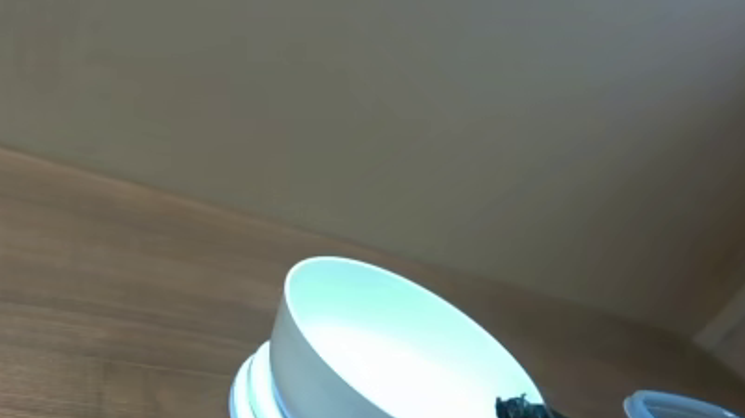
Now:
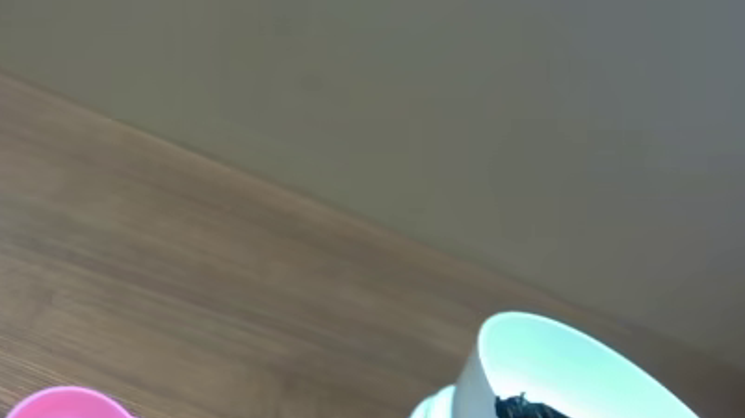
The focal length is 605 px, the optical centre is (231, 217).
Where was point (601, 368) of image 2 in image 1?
[399, 298]
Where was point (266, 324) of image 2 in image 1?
[82, 310]
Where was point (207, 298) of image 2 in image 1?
[12, 293]
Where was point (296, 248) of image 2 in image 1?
[110, 230]
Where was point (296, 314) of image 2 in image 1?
[114, 296]
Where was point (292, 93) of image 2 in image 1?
[88, 73]
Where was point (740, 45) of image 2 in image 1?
[480, 2]
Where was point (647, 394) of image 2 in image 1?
[439, 314]
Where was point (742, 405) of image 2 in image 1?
[521, 316]
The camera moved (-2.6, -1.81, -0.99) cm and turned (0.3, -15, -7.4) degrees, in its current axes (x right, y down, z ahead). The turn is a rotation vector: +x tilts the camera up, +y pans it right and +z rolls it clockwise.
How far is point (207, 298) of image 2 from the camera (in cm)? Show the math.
Same point in image 1: (12, 293)
Lens distortion: small
With the camera's turn undone = (12, 293) rotated by (-0.3, 15, 7.4) degrees = (171, 274)
Disparity in x = 171 − 207 = -36 px
Pixels from centre = 171 − 231 = -60 px
Depth = (focal length × move right − pixels from centre × move ahead) / disparity = (605 × (-2.6) − (-60) × (-0.99)) / (-36) = (-1573 − 59.4) / (-36) = -1632.4 / (-36) = 45.3 cm
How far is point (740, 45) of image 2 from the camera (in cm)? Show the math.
Same point in image 1: (480, 2)
Lens distortion: small
With the camera's turn undone = (480, 2) rotated by (-0.3, 15, 7.4) degrees = (724, 20)
Disparity in y = 20 − 45 = -25 px
Pixels from centre = 20 − 217 = -197 px
Depth = (focal length × move down − pixels from centre × move ahead) / disparity = (605 × (-1.81) − (-197) × (-0.99)) / (-25) = (-1095.05 − 195.03) / (-25) = -1290.08 / (-25) = 51.6 cm
